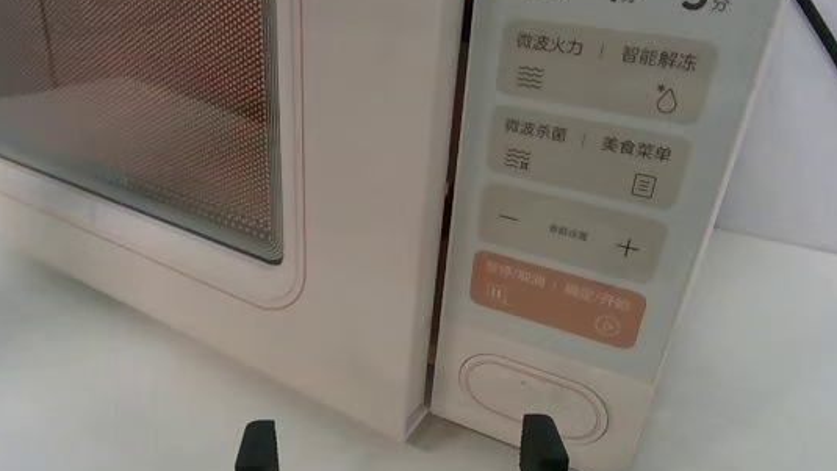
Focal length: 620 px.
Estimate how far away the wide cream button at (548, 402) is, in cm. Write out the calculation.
True size ≈ 5.8 cm
Edge pixels: (460, 371), (607, 424)
Apparent size = √((607 - 460)² + (424 - 371)²) = 156 px
Distance = focal length · true size / apparent size = 620 · 5.8 / 156 = 23.1 cm
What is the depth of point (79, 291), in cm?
36.6
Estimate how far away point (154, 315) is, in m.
0.325
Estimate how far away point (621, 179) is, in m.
0.188
